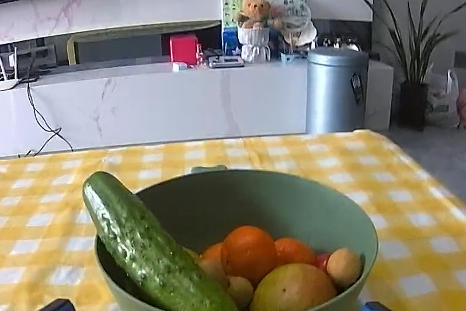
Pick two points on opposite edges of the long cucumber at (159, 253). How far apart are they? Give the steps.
True size ≈ 3.8 cm
Edges: (130, 280), (175, 239)
Size in the image = √((175 − 130)² + (280 − 239)²) = 61 px
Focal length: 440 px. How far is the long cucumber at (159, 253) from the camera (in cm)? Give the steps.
Depth = focal length × true size / size in the image = 440 × 3.8 / 61 = 27.4 cm
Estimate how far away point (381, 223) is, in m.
0.46
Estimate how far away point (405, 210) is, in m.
0.48
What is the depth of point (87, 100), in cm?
178.6
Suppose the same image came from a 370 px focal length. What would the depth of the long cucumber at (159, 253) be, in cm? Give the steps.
Depth = focal length × true size / size in the image = 370 × 3.8 / 61 = 23.0 cm
